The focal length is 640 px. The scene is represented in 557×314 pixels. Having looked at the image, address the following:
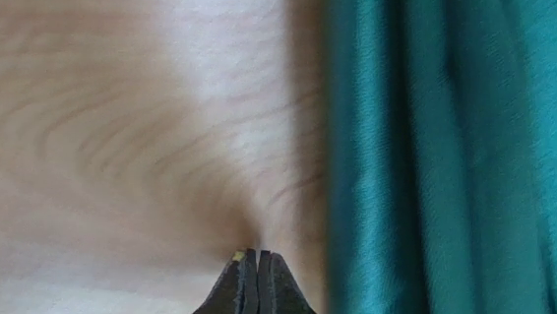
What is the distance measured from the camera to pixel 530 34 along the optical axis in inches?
5.45

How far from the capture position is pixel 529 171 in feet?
0.477

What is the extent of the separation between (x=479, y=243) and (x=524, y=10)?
0.179ft

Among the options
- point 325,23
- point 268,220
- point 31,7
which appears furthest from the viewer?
point 268,220

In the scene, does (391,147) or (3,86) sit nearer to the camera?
(3,86)

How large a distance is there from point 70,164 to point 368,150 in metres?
0.062

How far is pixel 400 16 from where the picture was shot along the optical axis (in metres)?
0.132

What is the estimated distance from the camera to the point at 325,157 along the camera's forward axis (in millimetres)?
146

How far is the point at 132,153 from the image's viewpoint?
0.127 m

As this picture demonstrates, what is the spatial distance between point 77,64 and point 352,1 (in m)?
0.053

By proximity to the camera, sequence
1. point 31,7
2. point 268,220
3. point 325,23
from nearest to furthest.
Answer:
point 31,7 → point 325,23 → point 268,220

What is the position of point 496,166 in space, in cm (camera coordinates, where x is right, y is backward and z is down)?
(4.9, -14.6, 0.2)

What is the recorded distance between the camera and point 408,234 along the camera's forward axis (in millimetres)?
154

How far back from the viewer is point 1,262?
0.424 feet

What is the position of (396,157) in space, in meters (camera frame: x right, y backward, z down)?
(0.026, -0.145, 0.000)

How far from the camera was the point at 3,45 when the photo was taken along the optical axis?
10.8 centimetres

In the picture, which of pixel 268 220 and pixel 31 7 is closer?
pixel 31 7

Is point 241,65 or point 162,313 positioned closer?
point 241,65

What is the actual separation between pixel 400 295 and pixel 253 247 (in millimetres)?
39

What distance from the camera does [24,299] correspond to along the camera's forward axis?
0.136 meters

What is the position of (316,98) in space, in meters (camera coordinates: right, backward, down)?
(0.008, -0.137, -0.012)

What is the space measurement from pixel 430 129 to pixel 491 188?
0.069 ft

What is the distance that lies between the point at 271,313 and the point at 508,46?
0.077 meters
